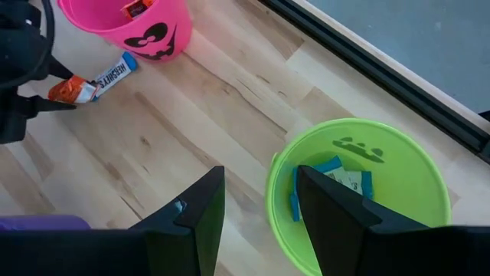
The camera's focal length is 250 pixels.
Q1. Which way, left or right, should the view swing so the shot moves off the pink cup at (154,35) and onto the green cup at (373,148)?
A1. Right.

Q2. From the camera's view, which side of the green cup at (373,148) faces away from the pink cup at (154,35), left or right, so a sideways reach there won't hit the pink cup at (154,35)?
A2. Right.

